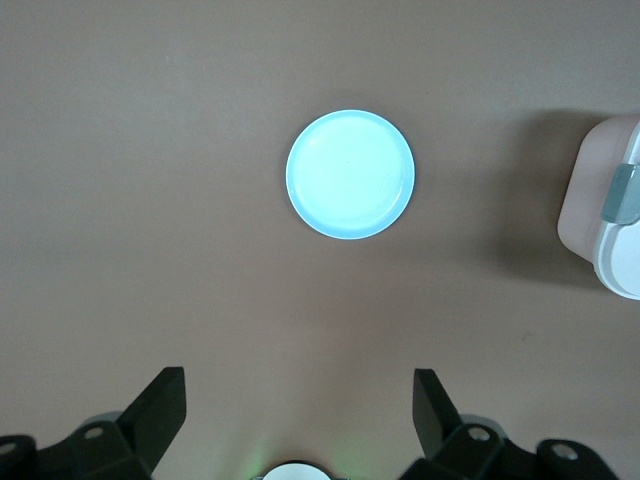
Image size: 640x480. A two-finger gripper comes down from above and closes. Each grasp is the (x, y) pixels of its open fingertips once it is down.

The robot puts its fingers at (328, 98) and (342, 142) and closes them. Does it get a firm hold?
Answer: Yes

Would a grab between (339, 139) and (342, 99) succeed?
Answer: Yes

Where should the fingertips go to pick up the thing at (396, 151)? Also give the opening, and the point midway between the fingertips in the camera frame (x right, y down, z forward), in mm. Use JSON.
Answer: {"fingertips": [[388, 170], [419, 168]], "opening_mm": 45, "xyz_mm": [118, -110, 566]}

